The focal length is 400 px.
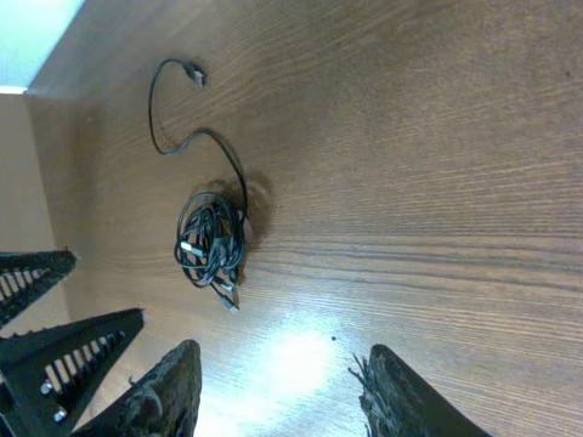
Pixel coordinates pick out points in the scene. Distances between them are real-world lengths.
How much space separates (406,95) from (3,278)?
29.3 centimetres

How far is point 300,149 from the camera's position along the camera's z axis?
330 mm

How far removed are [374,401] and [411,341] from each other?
0.214 metres

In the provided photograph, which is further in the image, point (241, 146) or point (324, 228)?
point (241, 146)

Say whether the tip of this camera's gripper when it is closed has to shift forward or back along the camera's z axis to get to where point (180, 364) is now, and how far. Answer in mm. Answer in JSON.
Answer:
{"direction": "back", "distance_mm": 17}

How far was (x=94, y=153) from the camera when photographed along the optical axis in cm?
66.2

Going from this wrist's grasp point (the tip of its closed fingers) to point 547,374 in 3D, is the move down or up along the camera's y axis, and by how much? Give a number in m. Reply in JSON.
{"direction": "down", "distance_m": 0.054}

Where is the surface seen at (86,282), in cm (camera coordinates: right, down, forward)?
(-41.8, 13.0, 79.7)

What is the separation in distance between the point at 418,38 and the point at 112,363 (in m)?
0.267

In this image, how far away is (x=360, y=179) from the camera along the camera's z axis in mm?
293

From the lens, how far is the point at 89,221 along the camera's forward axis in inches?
28.65

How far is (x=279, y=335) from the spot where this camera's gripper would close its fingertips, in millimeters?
302

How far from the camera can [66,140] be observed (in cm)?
75.4

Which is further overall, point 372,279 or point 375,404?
point 372,279

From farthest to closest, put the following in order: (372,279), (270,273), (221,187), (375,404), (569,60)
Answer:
(221,187) → (270,273) → (372,279) → (569,60) → (375,404)

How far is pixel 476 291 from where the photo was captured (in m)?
0.245

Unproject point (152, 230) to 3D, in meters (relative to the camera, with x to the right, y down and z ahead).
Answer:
(-0.194, 0.016, 0.548)

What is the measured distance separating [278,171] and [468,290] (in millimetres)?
182

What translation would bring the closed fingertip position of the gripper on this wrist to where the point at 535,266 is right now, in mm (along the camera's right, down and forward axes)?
(137, -8, 125)

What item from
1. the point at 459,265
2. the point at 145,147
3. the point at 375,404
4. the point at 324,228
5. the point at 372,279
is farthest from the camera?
the point at 145,147

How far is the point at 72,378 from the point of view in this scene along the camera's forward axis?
20.9cm

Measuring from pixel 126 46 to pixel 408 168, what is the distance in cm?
44.2

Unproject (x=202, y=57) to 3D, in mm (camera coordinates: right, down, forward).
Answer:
(-93, -167, 407)

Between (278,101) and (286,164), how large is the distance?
0.054m

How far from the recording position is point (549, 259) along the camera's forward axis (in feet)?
0.703

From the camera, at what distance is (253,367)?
427 mm
